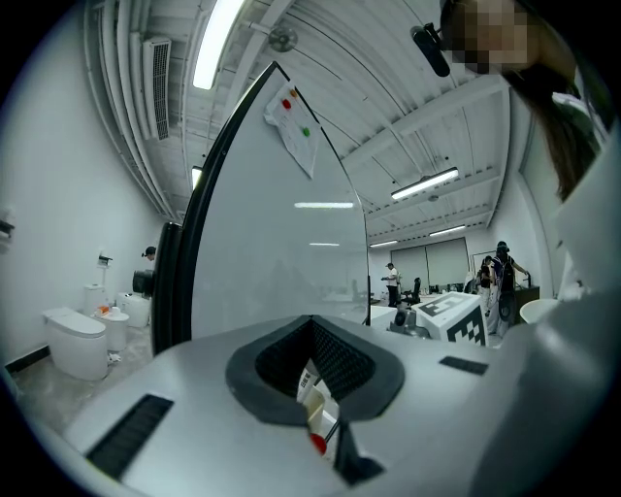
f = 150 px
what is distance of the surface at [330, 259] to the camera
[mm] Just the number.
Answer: 455
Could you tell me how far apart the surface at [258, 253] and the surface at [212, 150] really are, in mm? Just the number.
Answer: 156
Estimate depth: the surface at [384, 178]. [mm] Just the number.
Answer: 2484
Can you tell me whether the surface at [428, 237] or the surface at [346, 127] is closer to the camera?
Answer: surface at [346, 127]
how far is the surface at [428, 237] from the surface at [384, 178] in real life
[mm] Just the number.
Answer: 2932
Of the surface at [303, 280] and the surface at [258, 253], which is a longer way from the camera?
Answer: surface at [303, 280]
